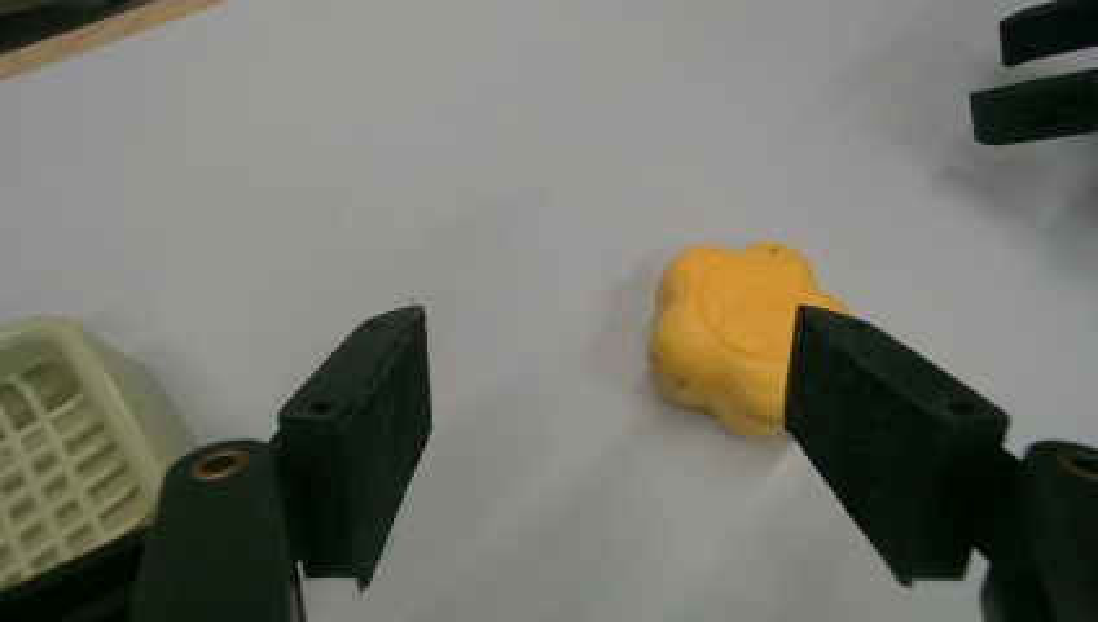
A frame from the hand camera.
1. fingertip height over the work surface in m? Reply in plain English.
The tips are 0.077 meters up.
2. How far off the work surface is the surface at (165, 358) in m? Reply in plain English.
It's 0.000 meters up.
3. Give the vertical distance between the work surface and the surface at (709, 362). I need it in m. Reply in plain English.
It's 0.031 meters up.
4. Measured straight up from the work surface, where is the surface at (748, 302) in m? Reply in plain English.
It's 0.034 meters up.
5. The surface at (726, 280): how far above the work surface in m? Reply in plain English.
It's 0.034 meters up.
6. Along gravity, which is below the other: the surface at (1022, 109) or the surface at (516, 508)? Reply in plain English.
It's the surface at (516, 508).
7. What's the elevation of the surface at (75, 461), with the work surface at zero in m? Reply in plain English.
It's 0.016 meters up.
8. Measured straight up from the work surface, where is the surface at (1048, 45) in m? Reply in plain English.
Its height is 0.021 meters.
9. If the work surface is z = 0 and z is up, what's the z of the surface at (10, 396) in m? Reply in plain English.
Its height is 0.017 meters.
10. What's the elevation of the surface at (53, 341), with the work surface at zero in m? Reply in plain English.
It's 0.029 meters up.
